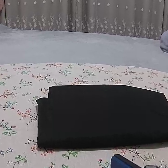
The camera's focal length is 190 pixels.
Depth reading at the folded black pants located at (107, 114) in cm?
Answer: ~36 cm
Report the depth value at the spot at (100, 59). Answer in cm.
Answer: ~77 cm
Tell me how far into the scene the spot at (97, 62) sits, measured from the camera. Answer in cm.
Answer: ~73 cm
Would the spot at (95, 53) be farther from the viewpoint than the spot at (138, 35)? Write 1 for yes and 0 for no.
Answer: 0
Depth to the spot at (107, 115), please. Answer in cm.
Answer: ~36 cm
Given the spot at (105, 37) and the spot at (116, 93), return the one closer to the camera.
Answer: the spot at (116, 93)
